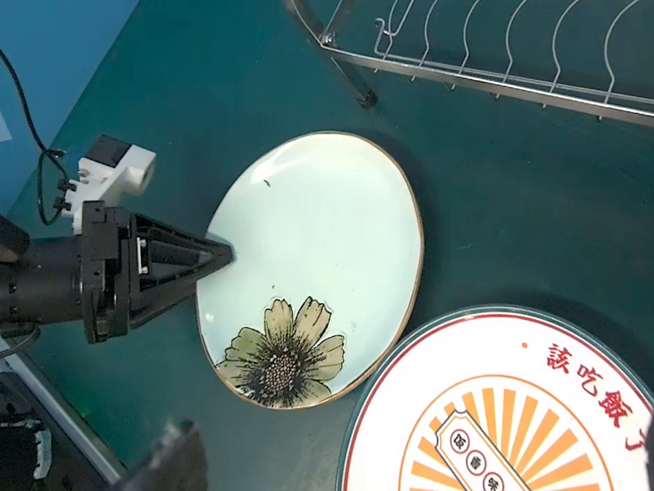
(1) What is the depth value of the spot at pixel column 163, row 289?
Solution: 38.9cm.
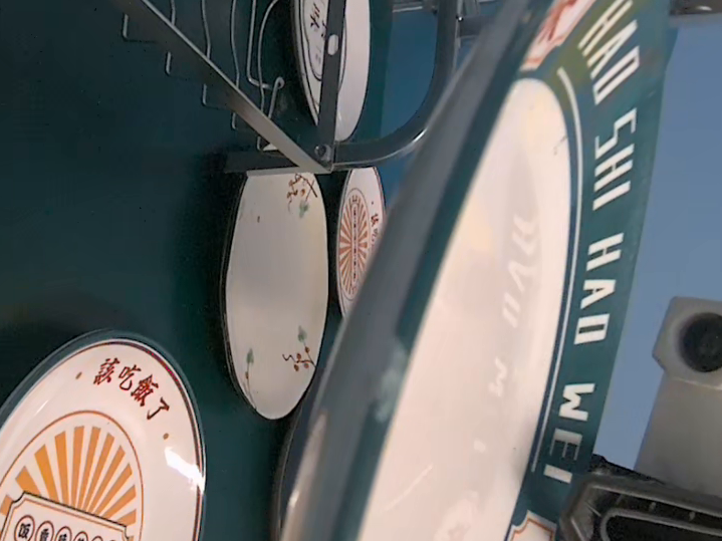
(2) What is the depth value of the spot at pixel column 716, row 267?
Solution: 75.8cm.
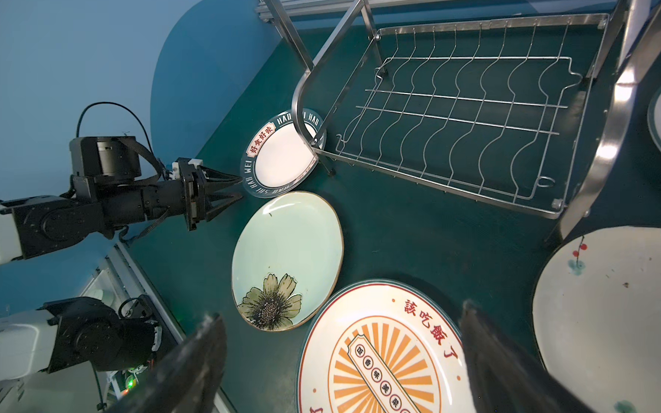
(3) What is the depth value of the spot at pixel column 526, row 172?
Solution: 30.9cm.
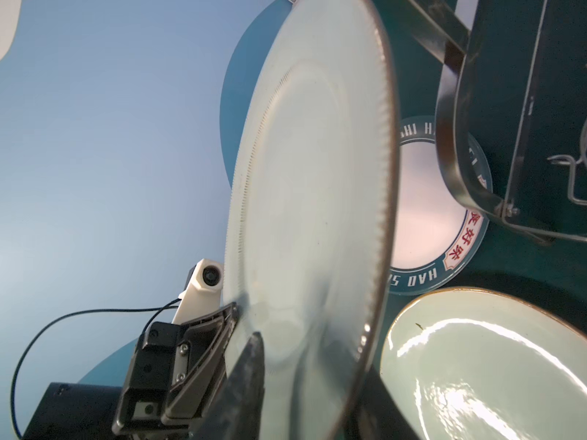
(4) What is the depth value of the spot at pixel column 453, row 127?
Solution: 13.0cm.
